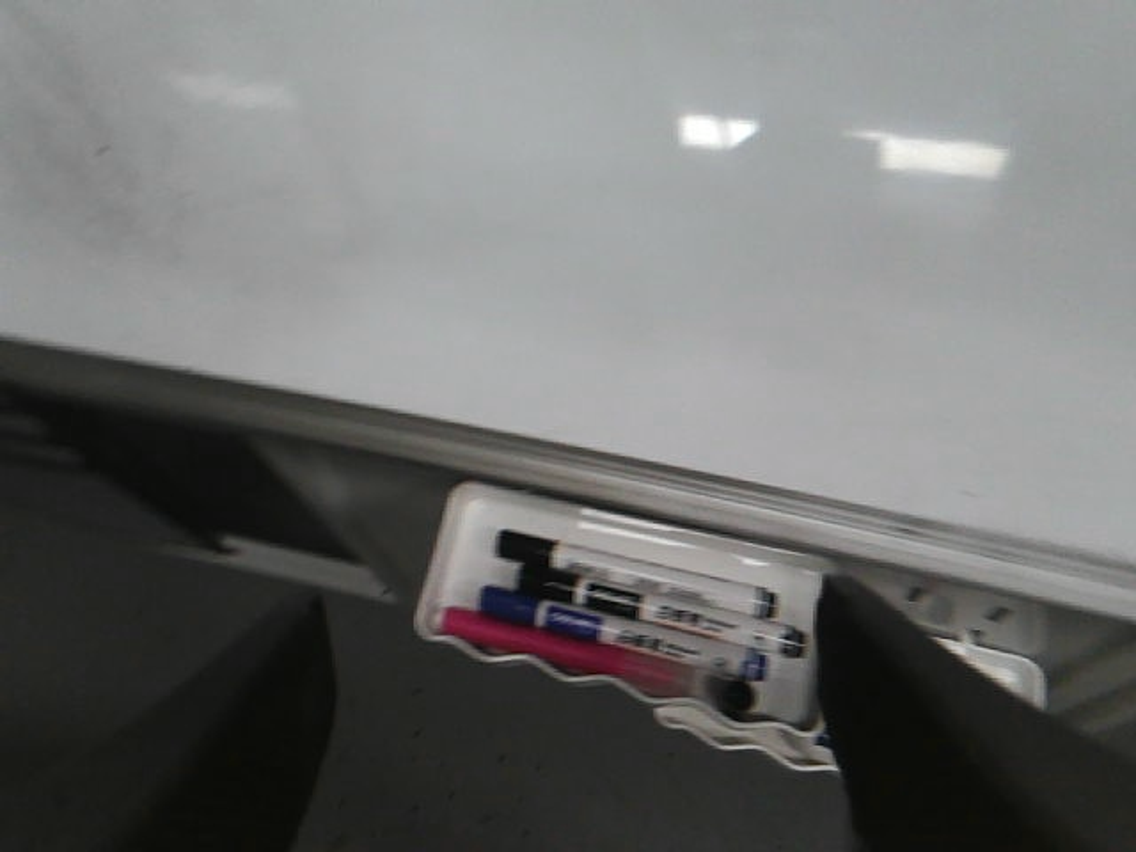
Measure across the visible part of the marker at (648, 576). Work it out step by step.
True span ≈ 14.4 cm
Edge pixels: (498, 541), (776, 606)
Span in the image = √((776 - 498)² + (606 - 541)²) = 285 px
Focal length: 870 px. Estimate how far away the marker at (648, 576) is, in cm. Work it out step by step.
Depth = focal length × true span / span in the image = 870 × 14.4 / 285 = 44.0 cm
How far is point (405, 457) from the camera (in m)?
0.32
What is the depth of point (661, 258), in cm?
26.9
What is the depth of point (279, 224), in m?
0.30
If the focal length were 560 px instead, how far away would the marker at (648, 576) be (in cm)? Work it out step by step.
Depth = focal length × true span / span in the image = 560 × 14.4 / 285 = 28.3 cm
